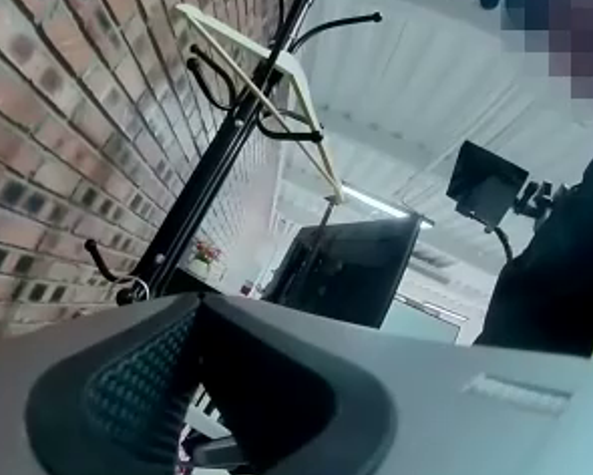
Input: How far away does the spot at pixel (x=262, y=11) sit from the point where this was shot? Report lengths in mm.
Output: 890 mm
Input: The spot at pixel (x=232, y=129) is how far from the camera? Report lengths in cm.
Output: 44.8 cm
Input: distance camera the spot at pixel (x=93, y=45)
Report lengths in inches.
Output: 13.0 in
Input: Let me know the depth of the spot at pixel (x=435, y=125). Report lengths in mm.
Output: 2481 mm
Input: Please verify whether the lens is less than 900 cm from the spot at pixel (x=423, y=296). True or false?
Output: true
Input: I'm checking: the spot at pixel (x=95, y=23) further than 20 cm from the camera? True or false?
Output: true
